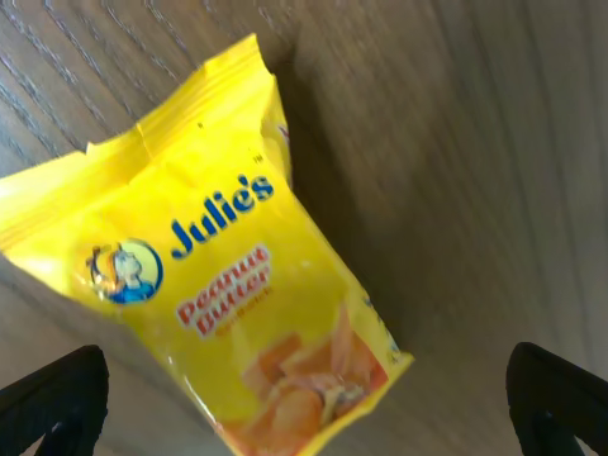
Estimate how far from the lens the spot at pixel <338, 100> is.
It's 11.8 cm away.
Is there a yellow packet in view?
yep
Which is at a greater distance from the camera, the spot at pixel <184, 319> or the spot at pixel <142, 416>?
The spot at pixel <142, 416> is further away.
